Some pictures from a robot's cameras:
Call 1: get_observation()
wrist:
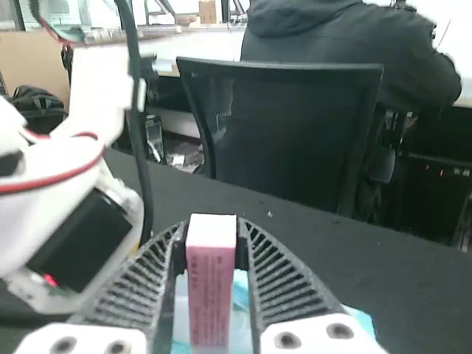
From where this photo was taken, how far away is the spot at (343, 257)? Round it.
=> Around 0.37 m.
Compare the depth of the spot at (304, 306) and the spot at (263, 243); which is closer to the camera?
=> The spot at (304, 306).
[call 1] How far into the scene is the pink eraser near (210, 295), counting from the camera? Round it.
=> Around 0.13 m.
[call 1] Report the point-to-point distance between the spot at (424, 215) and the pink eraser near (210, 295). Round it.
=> Around 1.58 m.
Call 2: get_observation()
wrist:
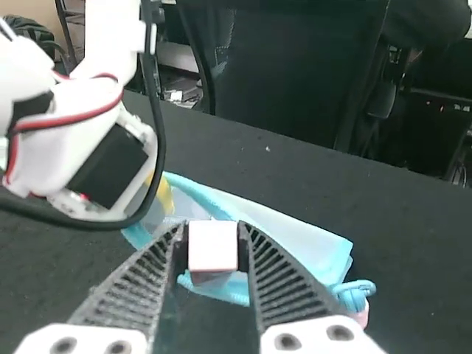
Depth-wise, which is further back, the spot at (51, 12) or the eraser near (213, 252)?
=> The spot at (51, 12).
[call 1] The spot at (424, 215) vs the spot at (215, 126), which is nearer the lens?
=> The spot at (215, 126).
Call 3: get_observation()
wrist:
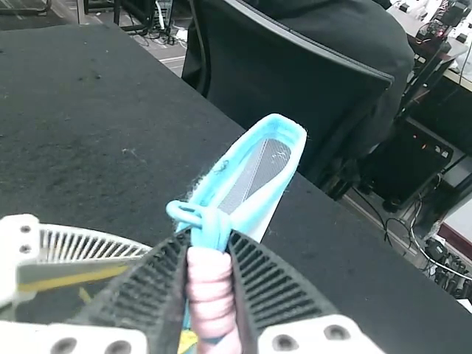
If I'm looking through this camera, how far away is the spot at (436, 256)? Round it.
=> Around 1.47 m.
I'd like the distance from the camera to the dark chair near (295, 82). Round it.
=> Around 0.65 m.
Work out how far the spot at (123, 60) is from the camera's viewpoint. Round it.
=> Around 0.58 m.
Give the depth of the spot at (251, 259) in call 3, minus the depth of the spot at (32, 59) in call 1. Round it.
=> -1.92 m.
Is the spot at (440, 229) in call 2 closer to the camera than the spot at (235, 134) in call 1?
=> Yep.
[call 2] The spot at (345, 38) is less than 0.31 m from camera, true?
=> Nope.
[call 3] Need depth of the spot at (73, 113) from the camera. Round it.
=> Around 0.46 m.
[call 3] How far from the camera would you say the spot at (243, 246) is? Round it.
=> Around 0.12 m.
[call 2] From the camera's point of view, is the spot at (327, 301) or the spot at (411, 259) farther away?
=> The spot at (411, 259).
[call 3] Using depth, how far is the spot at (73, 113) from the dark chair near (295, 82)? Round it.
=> Around 0.40 m.
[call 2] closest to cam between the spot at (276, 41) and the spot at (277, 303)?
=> The spot at (277, 303).
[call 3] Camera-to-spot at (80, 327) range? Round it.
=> Around 0.08 m.
